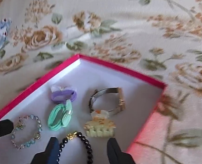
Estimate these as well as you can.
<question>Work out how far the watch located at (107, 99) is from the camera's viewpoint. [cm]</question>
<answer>About 24.5 centimeters.</answer>
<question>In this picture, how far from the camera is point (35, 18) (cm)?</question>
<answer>Close to 49.5 centimeters.</answer>
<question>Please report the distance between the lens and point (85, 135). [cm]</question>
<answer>19.3 centimeters.</answer>
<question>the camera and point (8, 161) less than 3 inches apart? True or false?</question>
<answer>False.</answer>
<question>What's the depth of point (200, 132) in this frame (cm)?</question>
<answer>Depth: 16.7 centimeters.</answer>
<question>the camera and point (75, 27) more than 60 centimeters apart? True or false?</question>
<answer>False.</answer>
